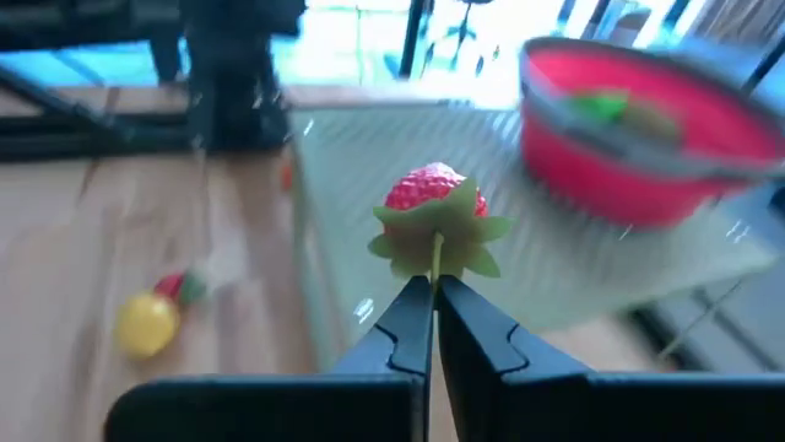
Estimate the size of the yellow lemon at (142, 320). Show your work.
Real span ~ 4.5 cm
Endpoints: (125, 303), (166, 344)
Apparent span = sqrt((166 - 125)**2 + (344 - 303)**2) = 58 px
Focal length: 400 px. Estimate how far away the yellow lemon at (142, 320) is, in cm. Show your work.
Depth = focal length * real span / apparent span = 400 * 4.5 / 58 = 31.0 cm
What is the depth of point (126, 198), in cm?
43.4
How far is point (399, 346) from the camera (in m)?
0.066
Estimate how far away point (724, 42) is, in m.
4.409
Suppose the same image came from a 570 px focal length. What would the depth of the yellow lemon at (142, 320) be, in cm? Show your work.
Depth = focal length * real span / apparent span = 570 * 4.5 / 58 = 44.2 cm
